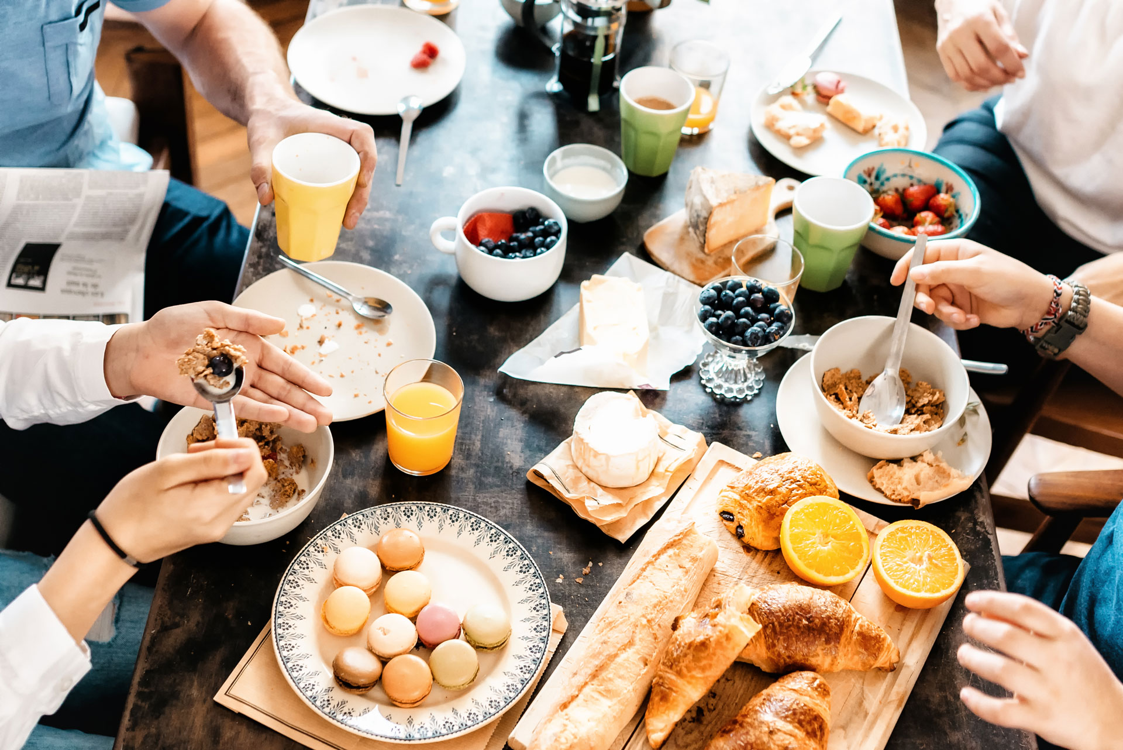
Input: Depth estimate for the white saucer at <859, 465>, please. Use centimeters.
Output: roughly 113.3 cm
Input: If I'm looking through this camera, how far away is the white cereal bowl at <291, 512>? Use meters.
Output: roughly 1.000 m
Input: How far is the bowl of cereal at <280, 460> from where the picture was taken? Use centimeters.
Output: roughly 108.0 cm
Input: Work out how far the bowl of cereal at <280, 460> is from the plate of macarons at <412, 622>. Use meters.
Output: roughly 0.214 m
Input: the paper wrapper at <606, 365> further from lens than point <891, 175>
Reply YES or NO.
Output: NO
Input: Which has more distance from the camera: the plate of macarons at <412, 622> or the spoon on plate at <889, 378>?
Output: the spoon on plate
